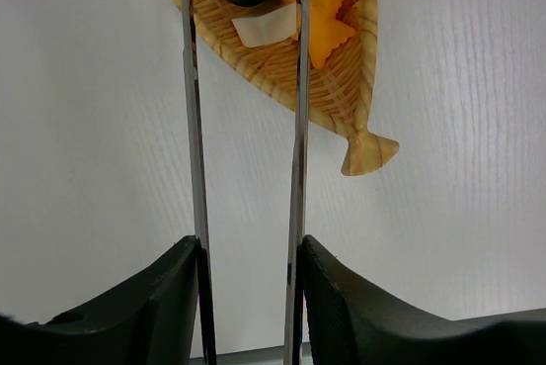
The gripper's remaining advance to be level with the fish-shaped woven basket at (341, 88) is 100 mm.
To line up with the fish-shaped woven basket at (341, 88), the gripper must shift right.
